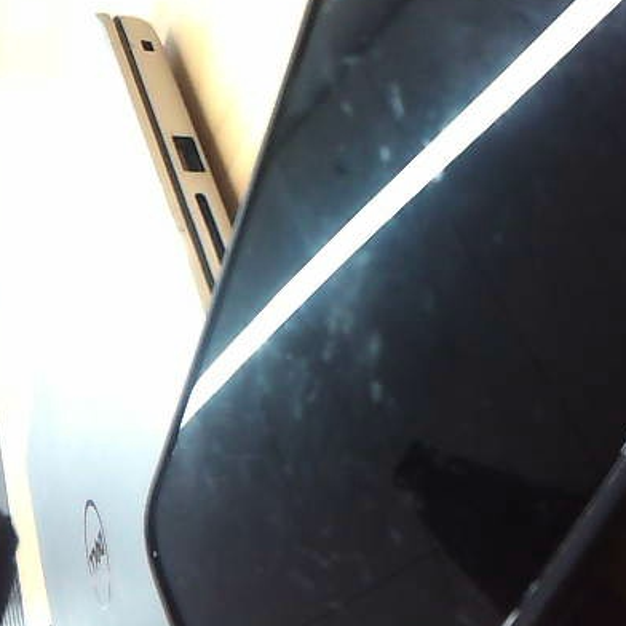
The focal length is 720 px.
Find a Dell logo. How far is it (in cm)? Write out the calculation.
Position in the image: (95, 540)
Edge pixels: (90, 500), (102, 605)
Span in pixels = √((102 - 90)² + (605 - 500)²) = 106 px
Physical span ≈ 3.6 cm
Depth = focal length × physical span / span in pixels = 720 × 3.6 / 106 = 24.5 cm
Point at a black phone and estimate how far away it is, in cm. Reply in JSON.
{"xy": [545, 178], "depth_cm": 8.4}
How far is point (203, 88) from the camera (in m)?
0.198
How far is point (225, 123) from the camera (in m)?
0.186
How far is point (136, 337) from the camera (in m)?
0.201
